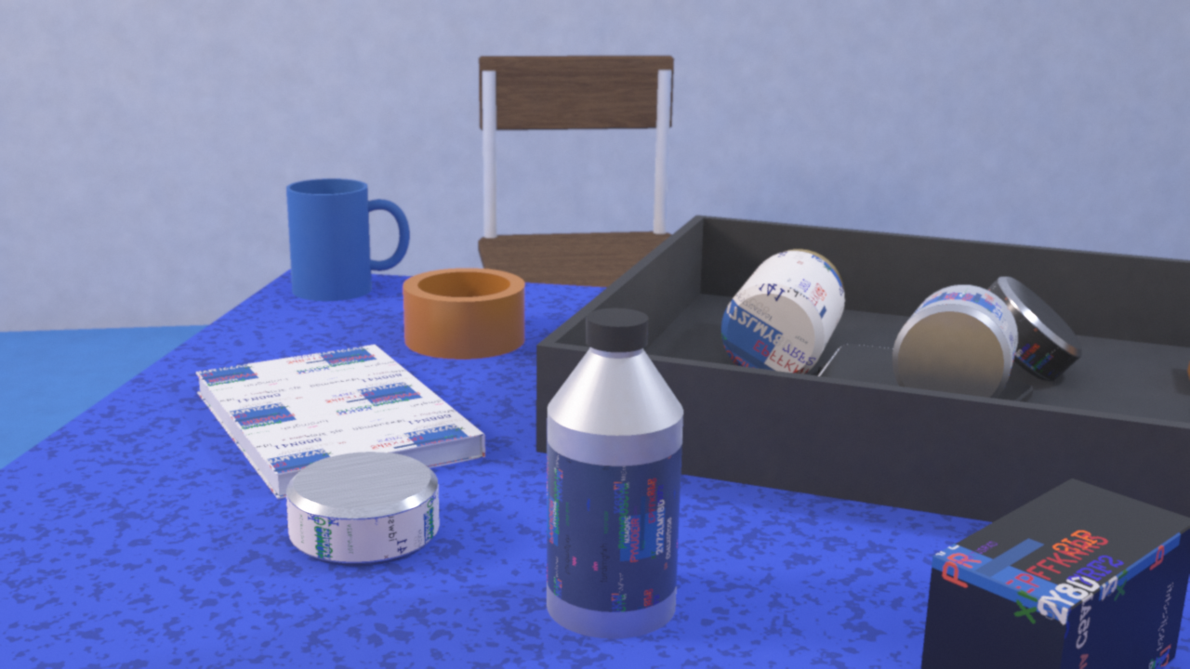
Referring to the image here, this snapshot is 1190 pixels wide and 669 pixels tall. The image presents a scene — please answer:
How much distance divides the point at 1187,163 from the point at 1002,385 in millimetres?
3658

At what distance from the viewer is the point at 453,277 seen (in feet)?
3.67

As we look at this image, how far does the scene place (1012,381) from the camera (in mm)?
989

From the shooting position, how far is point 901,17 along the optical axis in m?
3.80

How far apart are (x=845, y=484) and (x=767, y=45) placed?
311.0 cm

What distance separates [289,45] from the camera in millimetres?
3557

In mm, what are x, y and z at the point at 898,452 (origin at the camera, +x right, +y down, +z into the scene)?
(182, 71, 795)

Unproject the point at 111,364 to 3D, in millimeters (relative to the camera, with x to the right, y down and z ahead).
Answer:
(-1257, 78, 3433)

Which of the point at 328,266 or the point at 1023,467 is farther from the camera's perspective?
the point at 328,266

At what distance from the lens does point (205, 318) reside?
3754 millimetres

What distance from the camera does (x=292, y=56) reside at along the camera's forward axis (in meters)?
3.57

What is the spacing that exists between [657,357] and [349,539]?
0.760ft

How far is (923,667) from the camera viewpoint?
60.5 cm

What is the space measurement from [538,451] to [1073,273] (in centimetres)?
51.4

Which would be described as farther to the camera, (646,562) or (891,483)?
(891,483)

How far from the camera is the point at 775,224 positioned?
118.3 centimetres

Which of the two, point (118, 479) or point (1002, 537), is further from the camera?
point (118, 479)
